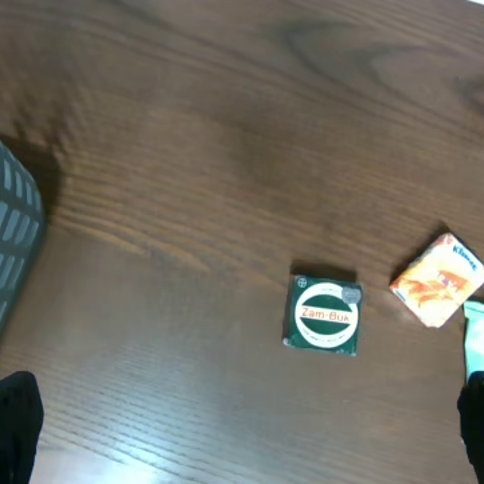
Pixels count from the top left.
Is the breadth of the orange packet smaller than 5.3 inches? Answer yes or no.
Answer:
Yes
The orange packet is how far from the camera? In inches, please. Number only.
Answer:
15
